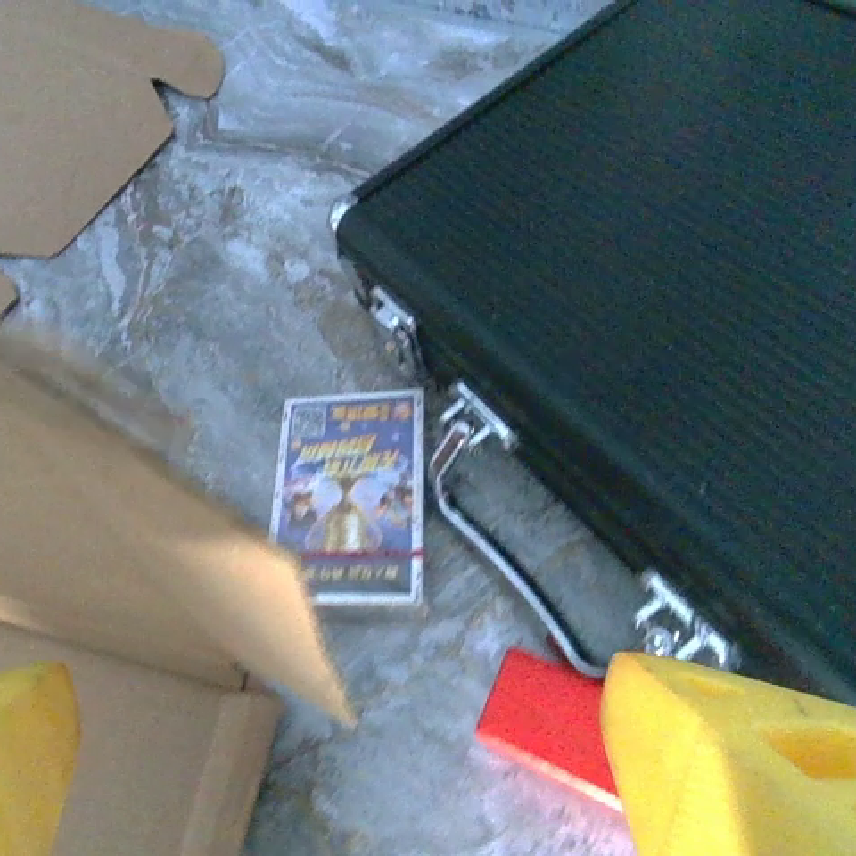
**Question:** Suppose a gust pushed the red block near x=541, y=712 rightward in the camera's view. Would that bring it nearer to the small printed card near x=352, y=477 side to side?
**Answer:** no

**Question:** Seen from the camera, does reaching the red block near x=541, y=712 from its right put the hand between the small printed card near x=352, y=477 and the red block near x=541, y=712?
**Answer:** no

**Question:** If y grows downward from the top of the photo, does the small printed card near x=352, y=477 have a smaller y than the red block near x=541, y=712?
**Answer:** yes

